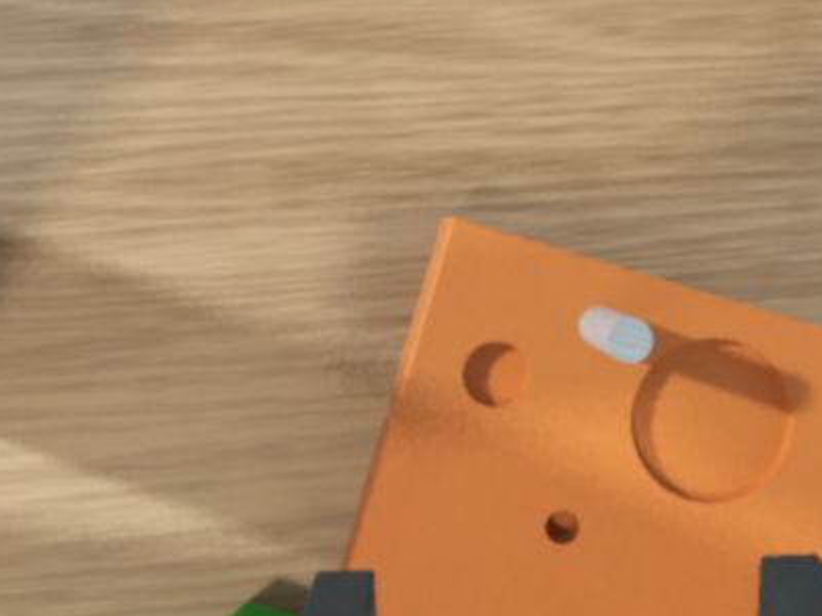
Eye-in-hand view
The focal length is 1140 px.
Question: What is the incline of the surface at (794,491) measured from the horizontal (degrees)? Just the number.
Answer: 0

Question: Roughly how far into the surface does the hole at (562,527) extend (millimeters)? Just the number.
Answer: 6

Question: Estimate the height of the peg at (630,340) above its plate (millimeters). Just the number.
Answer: 24

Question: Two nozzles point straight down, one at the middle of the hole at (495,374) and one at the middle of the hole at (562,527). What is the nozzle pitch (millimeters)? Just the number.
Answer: 30

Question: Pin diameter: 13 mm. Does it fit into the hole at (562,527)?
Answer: no

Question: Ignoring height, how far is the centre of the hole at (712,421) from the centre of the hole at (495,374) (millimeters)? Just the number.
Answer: 40

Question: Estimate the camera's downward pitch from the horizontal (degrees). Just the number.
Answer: 85

